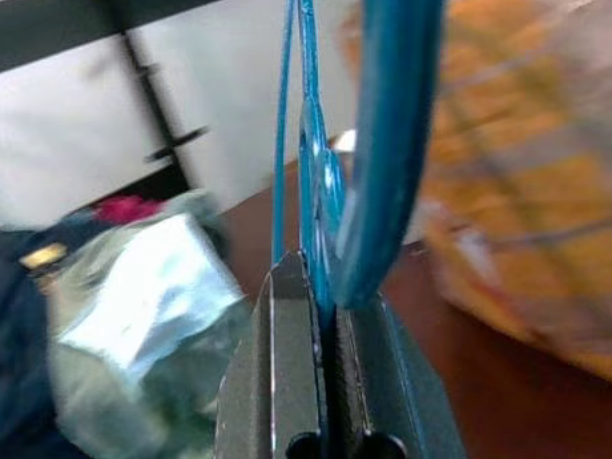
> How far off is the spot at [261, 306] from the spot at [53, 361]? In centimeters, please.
31.2cm
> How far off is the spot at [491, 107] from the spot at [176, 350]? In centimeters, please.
24.9cm
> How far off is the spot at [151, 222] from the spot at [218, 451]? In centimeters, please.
37.0cm
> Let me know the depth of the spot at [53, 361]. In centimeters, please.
34.5cm
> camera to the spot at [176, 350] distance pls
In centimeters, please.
36.4cm
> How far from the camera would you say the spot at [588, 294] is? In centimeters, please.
28.8cm
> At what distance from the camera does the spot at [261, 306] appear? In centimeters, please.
8.6cm
